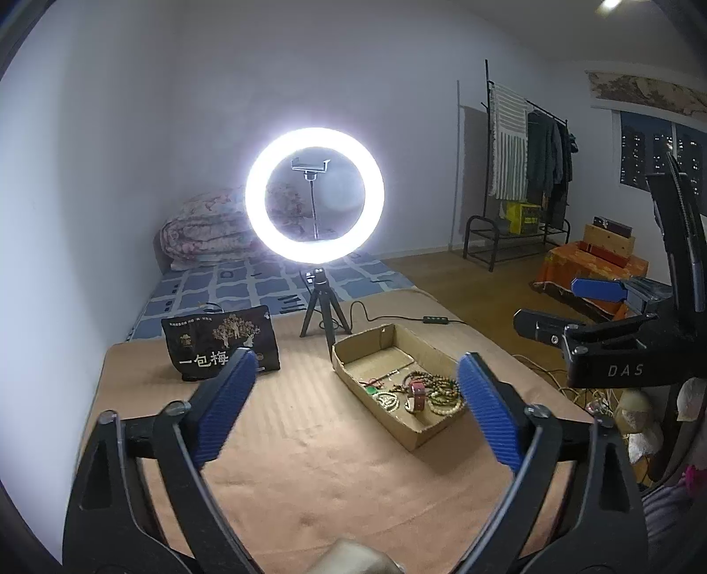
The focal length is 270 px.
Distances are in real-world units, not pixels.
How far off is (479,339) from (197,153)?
1.69 meters

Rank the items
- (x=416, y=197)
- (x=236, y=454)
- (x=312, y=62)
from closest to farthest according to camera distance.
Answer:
1. (x=236, y=454)
2. (x=312, y=62)
3. (x=416, y=197)

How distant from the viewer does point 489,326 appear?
1.28 metres

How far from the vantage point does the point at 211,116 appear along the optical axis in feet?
4.13

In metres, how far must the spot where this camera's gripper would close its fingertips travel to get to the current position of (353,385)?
0.36

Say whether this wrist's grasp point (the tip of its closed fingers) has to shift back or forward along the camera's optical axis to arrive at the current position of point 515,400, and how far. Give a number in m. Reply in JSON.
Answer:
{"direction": "back", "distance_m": 0.053}

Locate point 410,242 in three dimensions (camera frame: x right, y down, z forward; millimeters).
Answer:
(466, -310, 2231)

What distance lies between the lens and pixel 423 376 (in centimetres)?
51.4

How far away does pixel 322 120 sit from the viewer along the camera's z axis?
5.131 feet

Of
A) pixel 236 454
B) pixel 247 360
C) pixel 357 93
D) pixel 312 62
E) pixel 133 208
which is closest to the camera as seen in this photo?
pixel 247 360

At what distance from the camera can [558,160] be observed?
174.5cm

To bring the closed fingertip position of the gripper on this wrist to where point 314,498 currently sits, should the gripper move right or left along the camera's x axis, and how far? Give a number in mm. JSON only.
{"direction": "left", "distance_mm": 55}

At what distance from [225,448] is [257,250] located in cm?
102.6

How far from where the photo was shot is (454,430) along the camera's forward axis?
1.295ft

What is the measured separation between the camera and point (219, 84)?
1.19 meters

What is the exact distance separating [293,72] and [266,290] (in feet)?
4.68

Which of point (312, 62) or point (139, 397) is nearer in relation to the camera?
point (139, 397)

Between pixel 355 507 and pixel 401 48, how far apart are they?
2.46 metres

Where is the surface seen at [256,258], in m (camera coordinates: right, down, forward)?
(-0.469, -0.102, 1.252)

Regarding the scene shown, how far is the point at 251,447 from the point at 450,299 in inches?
55.88

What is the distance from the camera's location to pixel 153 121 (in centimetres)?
88.7

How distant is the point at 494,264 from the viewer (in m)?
2.06

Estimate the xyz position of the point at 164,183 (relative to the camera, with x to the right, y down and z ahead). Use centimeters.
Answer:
(-102.4, -51.5, 114.3)

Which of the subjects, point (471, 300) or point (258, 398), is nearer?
point (258, 398)

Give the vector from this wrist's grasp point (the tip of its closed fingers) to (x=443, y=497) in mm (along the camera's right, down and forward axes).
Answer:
(127, 276, 150)

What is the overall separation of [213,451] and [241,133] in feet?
5.69

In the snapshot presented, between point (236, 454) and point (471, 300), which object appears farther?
point (471, 300)
